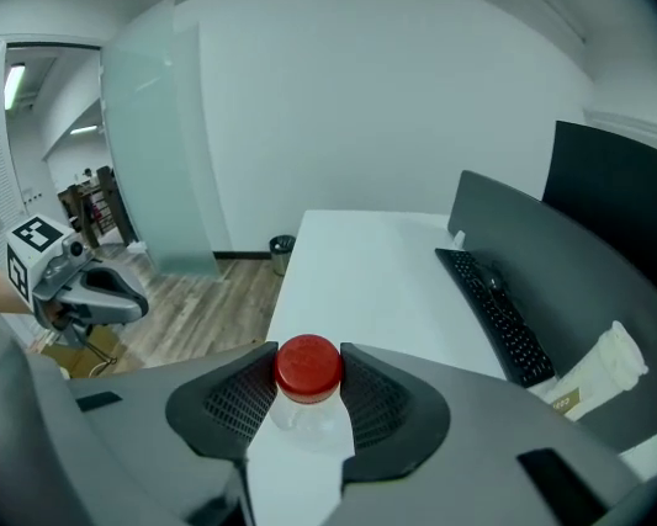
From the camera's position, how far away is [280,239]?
1607mm

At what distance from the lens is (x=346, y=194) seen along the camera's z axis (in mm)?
1429

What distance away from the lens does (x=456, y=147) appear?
1.164 meters

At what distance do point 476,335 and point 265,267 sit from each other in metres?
1.643

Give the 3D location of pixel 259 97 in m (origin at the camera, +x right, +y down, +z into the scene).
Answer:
(-0.474, -1.175, 0.990)

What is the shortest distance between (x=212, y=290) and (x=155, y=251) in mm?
783

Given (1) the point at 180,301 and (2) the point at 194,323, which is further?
(1) the point at 180,301

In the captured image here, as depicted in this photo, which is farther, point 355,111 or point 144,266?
point 144,266

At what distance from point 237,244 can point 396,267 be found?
162.8 cm

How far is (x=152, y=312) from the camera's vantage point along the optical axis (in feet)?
3.818

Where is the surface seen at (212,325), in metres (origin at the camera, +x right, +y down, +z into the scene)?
(-0.817, 0.459, 1.156)

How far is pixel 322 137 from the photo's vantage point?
117.5 centimetres

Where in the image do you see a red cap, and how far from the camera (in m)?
(308, 367), 0.098 m

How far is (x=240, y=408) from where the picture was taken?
0.220 ft

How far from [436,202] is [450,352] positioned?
1506 mm

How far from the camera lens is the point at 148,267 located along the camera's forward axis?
159.8cm

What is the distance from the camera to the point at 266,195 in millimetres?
1430

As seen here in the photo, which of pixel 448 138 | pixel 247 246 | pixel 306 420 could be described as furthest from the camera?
pixel 247 246
